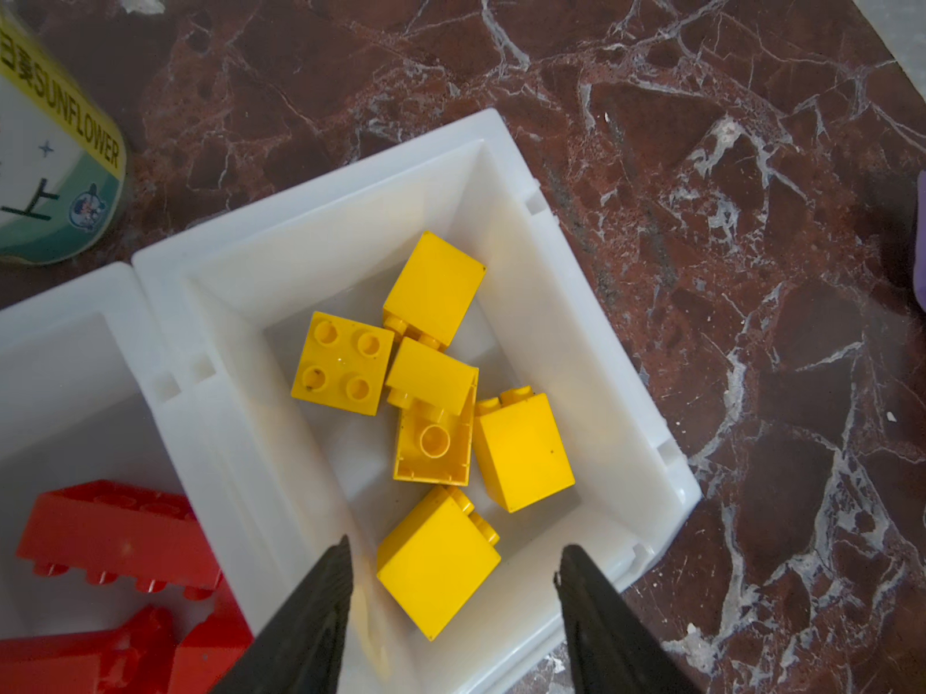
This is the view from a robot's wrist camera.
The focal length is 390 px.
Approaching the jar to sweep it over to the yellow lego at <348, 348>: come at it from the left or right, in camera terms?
Left
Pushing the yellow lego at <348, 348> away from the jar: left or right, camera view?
Right
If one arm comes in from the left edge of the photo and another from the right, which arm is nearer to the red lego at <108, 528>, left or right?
Left
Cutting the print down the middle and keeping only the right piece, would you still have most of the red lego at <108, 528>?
No
